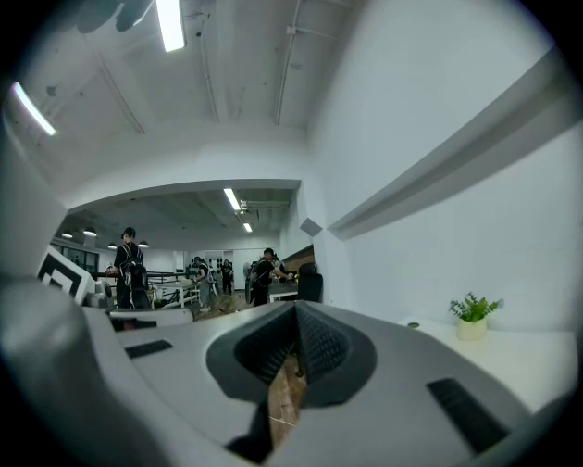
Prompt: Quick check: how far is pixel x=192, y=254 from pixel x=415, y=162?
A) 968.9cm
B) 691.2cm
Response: B)

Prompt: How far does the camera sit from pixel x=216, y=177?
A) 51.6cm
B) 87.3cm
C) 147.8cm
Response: C)

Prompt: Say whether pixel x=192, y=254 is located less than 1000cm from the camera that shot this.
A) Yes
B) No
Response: A)

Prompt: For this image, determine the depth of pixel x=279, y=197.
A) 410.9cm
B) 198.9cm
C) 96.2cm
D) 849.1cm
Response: A)

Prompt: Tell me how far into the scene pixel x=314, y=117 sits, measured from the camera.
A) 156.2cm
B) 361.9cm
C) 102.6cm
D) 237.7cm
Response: A)

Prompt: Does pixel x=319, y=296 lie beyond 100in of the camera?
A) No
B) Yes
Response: A)

